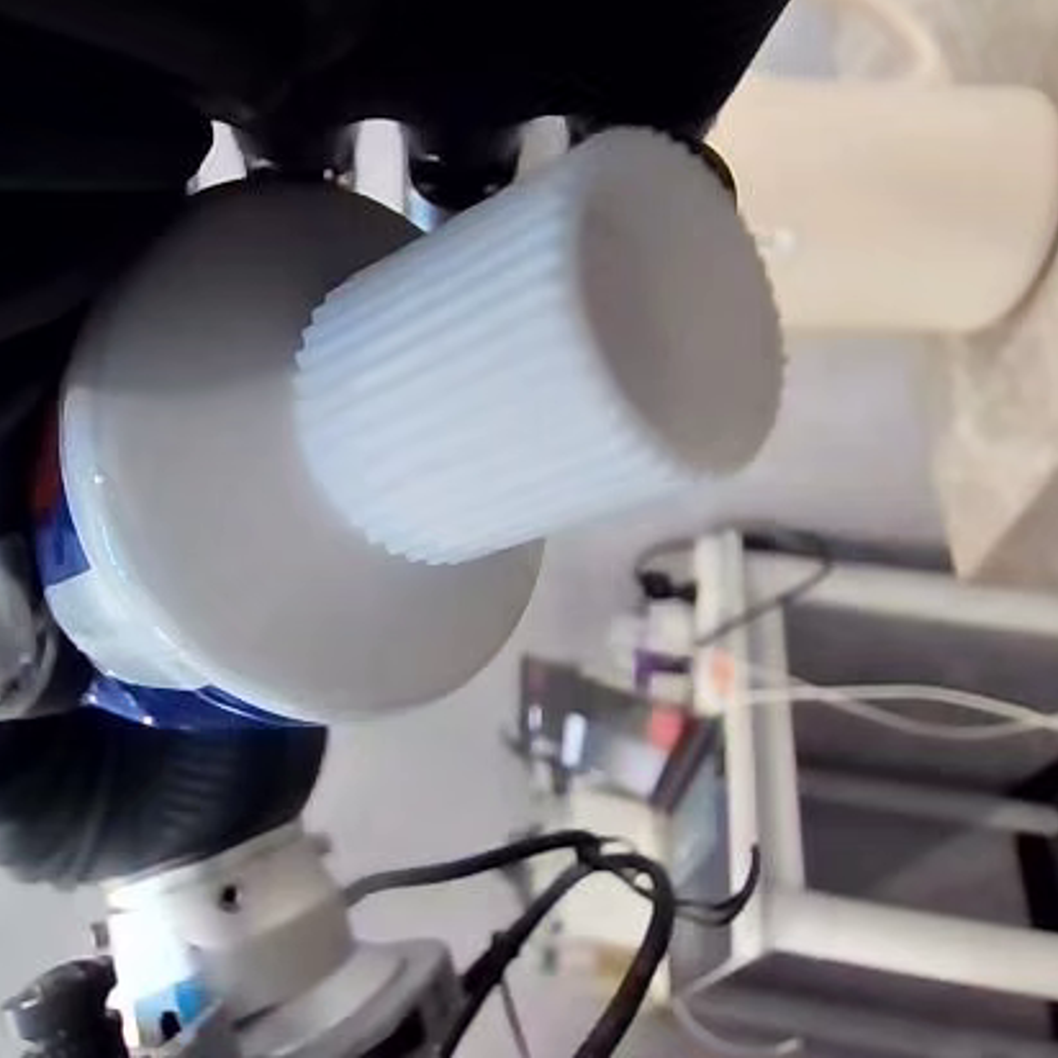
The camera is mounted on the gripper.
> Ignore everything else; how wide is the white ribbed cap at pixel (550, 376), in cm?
3.2cm.
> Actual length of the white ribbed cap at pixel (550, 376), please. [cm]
5.0cm.
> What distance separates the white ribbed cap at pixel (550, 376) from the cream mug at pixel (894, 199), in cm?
22.0cm.
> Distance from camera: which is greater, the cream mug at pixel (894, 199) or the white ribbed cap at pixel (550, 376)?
The cream mug.
